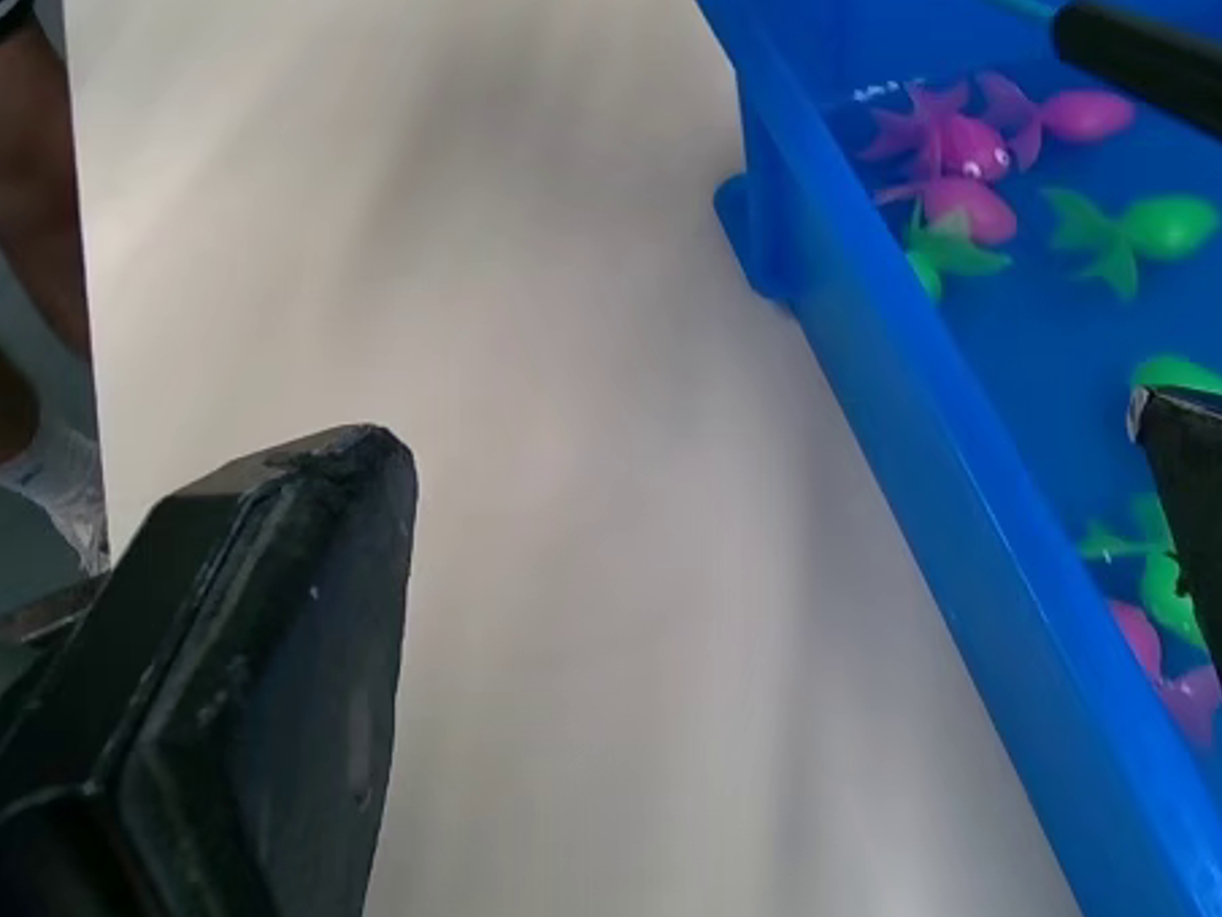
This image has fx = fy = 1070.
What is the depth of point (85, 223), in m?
0.324
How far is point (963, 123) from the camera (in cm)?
26.4
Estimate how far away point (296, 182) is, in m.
0.317
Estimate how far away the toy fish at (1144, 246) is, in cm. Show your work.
Actual size ~ 3.2 cm
Endpoints: (1052, 241), (1195, 249)
Size in the image = sqrt((1195 - 1052)**2 + (249 - 241)**2) = 143 px
Distance from the camera = focal length * actual size / size in the image = 1070 * 3.2 / 143 = 23.9 cm
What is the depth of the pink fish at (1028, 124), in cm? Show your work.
Actual size ~ 3.1 cm
Endpoints: (982, 117), (1107, 137)
Size in the image = sqrt((1107 - 982)**2 + (137 - 117)**2) = 127 px
Distance from the camera = focal length * actual size / size in the image = 1070 * 3.1 / 127 = 26.1 cm
